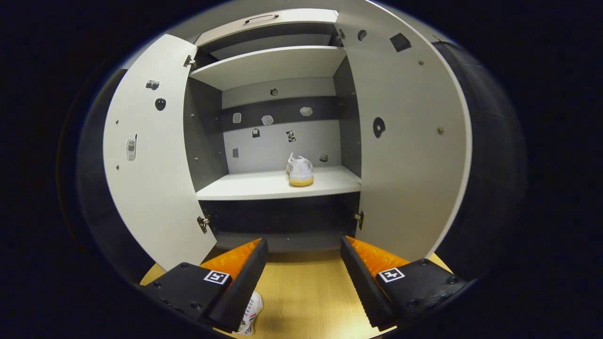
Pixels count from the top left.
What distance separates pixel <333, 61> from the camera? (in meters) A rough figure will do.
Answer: Its depth is about 0.36 meters.
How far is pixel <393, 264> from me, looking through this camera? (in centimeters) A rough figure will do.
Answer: It's 7 centimeters away.
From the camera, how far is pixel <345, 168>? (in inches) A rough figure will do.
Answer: Depth: 21 inches.
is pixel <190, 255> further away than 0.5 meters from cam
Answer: no
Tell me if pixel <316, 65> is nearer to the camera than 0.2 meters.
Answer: no
